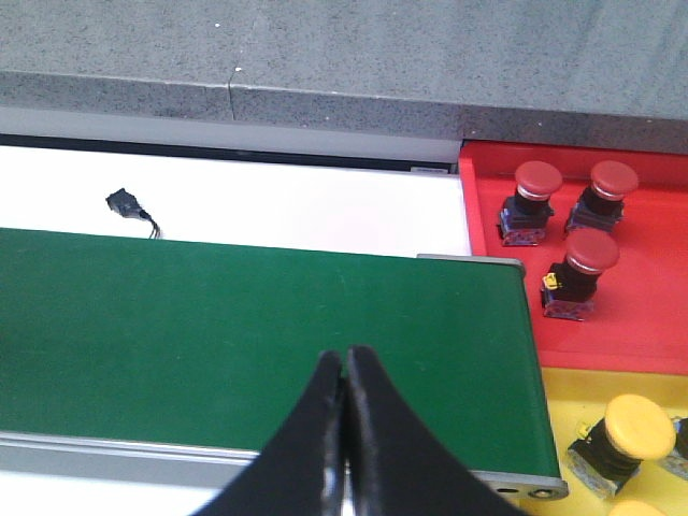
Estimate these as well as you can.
From the camera's view, which side of the gripper, right or left, is the same side the yellow button at (641, 430) is on?
right
Should the camera pan left to bring the red button at (591, 247) to the centre of the shot?
no
